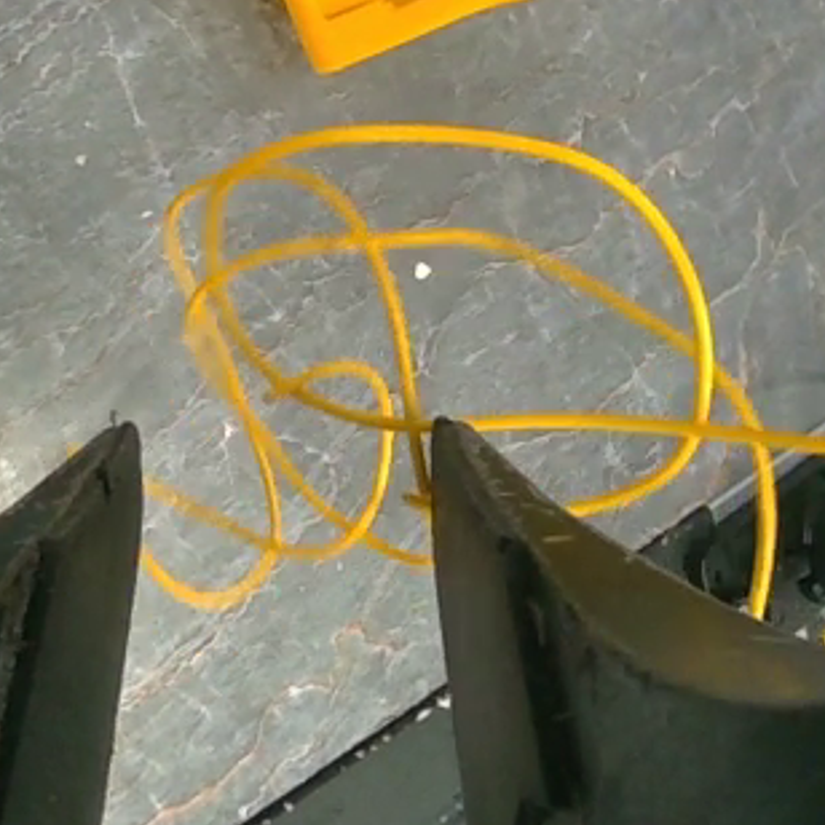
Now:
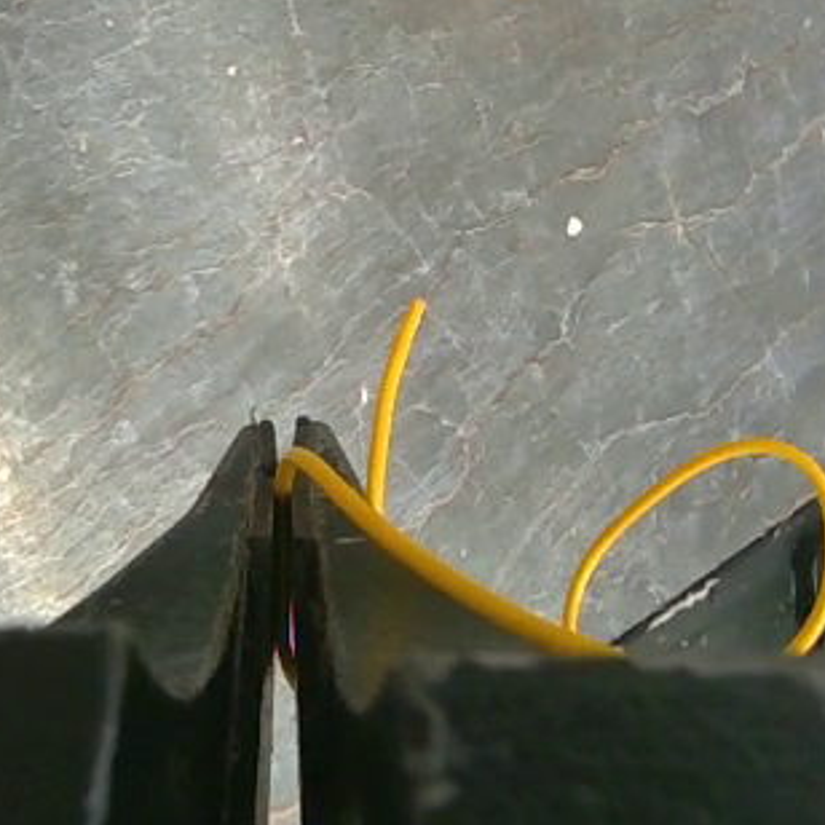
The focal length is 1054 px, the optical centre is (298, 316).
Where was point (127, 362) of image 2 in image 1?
[2, 410]
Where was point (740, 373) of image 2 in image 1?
[608, 393]
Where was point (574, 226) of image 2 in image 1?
[422, 270]
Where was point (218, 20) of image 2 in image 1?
[65, 119]
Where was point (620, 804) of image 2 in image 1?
on the gripper
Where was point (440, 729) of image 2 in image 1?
on the gripper
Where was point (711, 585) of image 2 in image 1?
hidden
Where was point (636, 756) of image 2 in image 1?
on the gripper
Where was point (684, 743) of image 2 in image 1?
on the gripper
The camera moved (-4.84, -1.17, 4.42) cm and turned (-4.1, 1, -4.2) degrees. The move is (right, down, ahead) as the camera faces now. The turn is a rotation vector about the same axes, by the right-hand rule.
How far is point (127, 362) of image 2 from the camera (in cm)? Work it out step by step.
In image 1: (2, 410)
Lens distortion: small
Corrected for the turn = (2, 410) rotated by (4.1, -1, 4.2) degrees = (-20, 312)
Shift in x = -20 - 127 = -147 px
Pixels from centre = -20 - 298 = -318 px
Depth = (focal length * move right - pixels from centre * move ahead) / shift = (1054 * (-4.84) - (-318) * 4.42) / (-147) = (-5101.36 - (-1405.56)) / (-147) = -3695.8 / (-147) = 25.1 cm
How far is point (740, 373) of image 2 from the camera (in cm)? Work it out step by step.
In image 1: (608, 393)
Lens distortion: small
Corrected for the turn = (608, 393) rotated by (4.1, -1, 4.2) degrees = (583, 339)
Shift in x = 583 - 740 = -157 px
Pixels from centre = 583 - 298 = 285 px
Depth = (focal length * move right - pixels from centre * move ahead) / shift = (1054 * (-4.84) - 285 * 4.42) / (-157) = (-5101.36 - 1259.7) / (-157) = -6361.06 / (-157) = 40.5 cm
